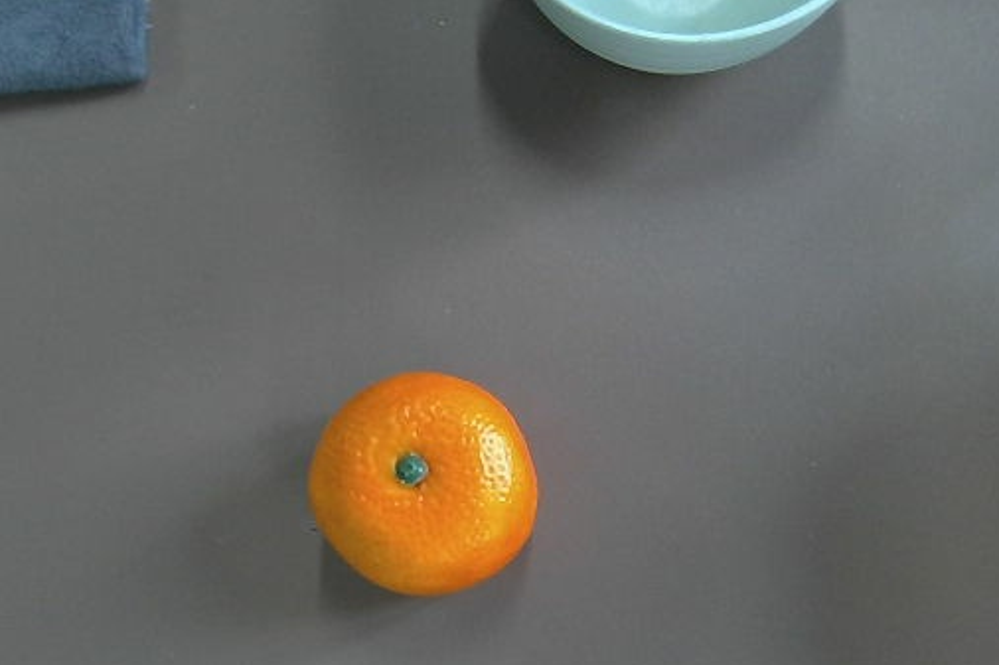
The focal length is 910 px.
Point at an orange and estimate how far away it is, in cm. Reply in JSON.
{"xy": [423, 476], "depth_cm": 26.9}
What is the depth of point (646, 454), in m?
0.319
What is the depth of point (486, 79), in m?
0.349
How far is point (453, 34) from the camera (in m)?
0.353
